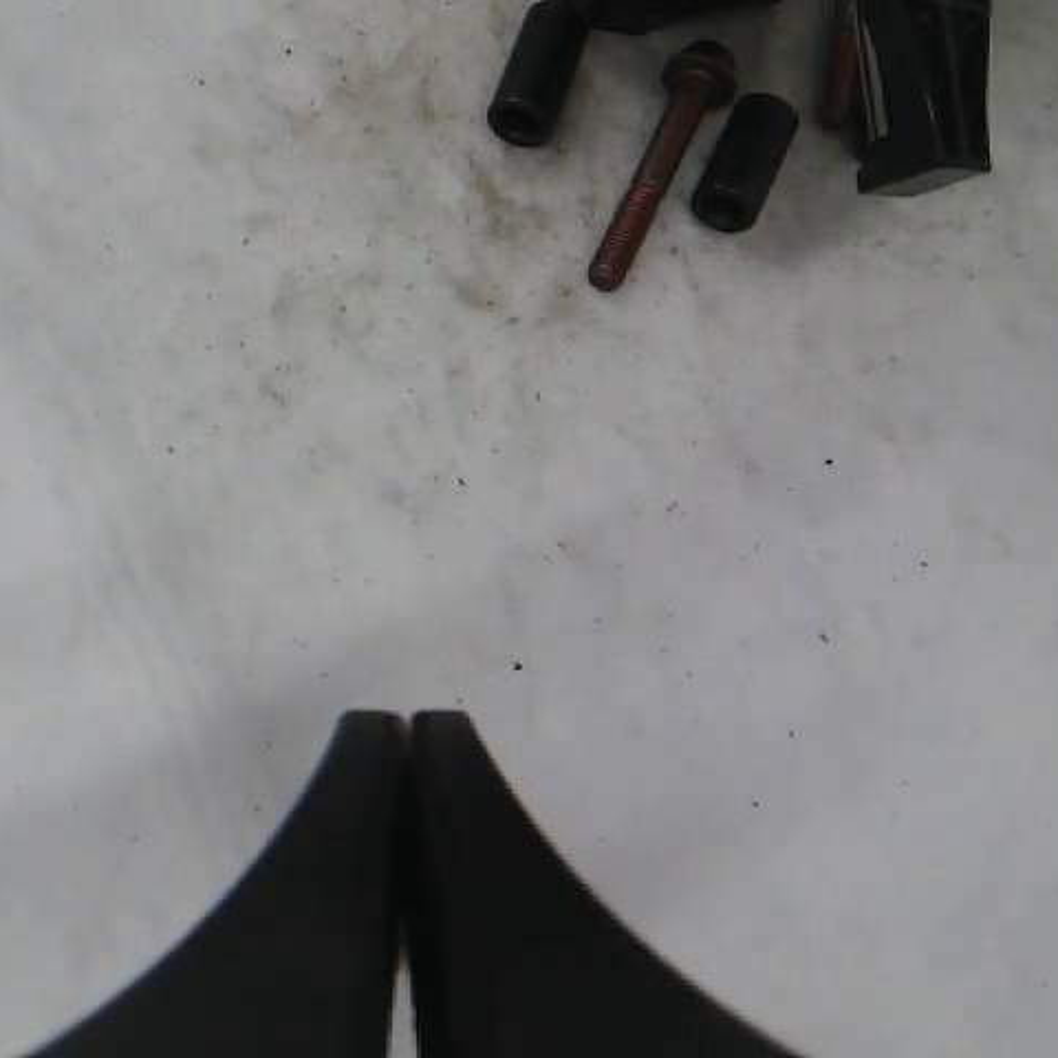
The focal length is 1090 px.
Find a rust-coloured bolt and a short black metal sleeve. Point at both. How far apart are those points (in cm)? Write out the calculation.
Rust-coloured bolt: at (697, 76), depth ~ 29.2 cm
Short black metal sleeve: at (746, 159), depth ~ 28.6 cm
Offset in the image plane ~ 2.7 cm
Depth offset = 29.2 - 28.6 = 0.6 cm
Total distance = sqrt(offset in the image plane**2 + depth offset**2) = sqrt(2.7**2 + 0.6**2) = 2.8 cm
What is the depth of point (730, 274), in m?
0.292
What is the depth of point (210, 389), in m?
0.256
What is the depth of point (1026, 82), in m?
0.330
